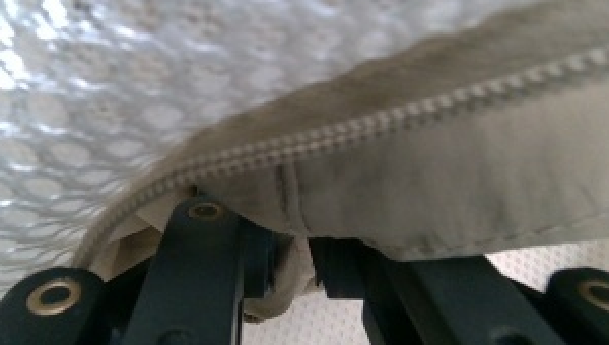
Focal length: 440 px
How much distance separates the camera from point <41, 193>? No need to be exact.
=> 6 centimeters, roughly.
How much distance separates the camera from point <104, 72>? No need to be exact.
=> 5 centimeters, roughly.
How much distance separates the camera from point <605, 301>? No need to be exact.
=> 7 centimeters, roughly.
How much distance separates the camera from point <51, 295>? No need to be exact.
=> 6 centimeters, roughly.
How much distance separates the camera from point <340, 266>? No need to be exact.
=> 8 centimeters, roughly.
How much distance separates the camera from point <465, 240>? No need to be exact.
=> 7 centimeters, roughly.
